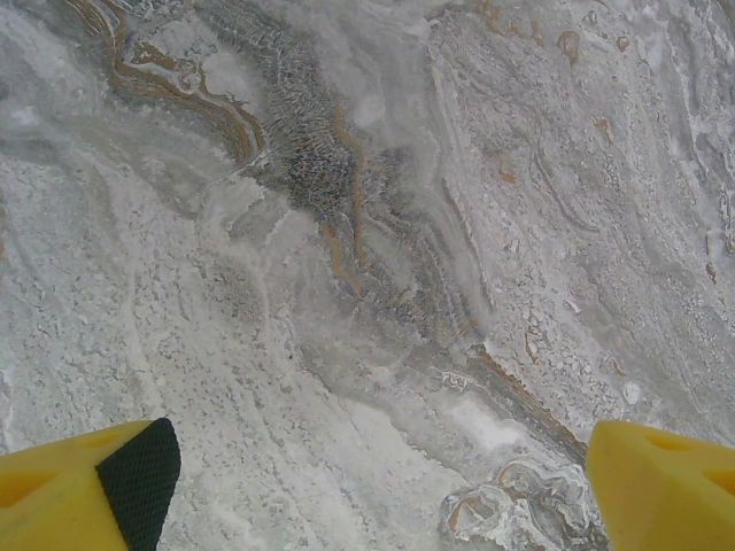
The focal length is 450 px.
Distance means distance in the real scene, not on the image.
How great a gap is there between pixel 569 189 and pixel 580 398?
96 mm

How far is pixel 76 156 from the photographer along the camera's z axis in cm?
14.3

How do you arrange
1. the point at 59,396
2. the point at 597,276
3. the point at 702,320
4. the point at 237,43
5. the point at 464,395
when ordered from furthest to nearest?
the point at 702,320
the point at 597,276
the point at 464,395
the point at 237,43
the point at 59,396

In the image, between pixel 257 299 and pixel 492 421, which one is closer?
pixel 257 299

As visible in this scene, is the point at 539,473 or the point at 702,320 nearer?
the point at 539,473

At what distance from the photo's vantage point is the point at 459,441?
7.19 inches

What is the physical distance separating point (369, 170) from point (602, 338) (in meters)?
0.13

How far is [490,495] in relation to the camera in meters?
0.19

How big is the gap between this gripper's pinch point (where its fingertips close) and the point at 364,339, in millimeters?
80

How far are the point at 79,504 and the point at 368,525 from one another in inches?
4.96

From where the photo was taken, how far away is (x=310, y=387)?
0.538 feet

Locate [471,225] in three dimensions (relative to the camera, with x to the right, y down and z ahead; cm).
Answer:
(4.1, -2.1, 18.9)

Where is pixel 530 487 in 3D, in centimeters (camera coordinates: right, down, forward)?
(6.8, 9.1, 19.3)

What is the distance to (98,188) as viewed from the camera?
0.14 metres

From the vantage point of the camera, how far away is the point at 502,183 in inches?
7.69

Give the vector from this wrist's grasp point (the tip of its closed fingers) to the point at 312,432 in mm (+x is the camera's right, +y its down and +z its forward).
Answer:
(-23, 22, 71)

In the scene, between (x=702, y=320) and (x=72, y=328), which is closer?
(x=72, y=328)

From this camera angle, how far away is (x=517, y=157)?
0.20 m

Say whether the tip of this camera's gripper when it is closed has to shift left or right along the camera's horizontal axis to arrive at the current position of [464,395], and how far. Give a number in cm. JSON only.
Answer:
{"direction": "right", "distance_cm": 3.6}

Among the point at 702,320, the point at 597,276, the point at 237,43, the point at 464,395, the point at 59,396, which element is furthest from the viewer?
the point at 702,320

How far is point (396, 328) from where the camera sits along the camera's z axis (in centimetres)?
17.6

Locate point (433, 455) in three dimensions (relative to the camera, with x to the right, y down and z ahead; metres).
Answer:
(0.024, 0.071, 0.178)

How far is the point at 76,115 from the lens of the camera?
0.14 meters

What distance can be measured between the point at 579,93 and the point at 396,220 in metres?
0.12

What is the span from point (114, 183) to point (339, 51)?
95 mm

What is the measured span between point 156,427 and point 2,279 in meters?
0.09

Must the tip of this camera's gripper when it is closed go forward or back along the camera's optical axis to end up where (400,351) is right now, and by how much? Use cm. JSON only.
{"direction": "forward", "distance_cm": 8.3}
